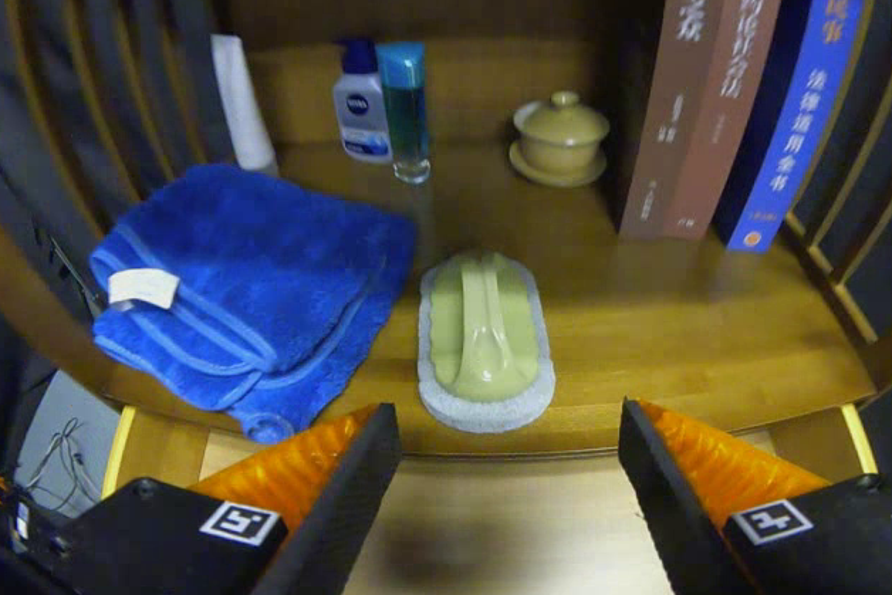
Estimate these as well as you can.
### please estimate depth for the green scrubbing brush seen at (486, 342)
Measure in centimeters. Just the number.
22.0

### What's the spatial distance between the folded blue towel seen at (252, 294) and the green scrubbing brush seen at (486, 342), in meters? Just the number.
0.131

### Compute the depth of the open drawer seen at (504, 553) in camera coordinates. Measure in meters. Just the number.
0.253

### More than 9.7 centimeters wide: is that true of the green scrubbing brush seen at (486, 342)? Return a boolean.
False

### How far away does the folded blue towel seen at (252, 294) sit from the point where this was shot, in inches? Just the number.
8.8

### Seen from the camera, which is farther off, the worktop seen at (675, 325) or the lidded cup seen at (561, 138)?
lidded cup

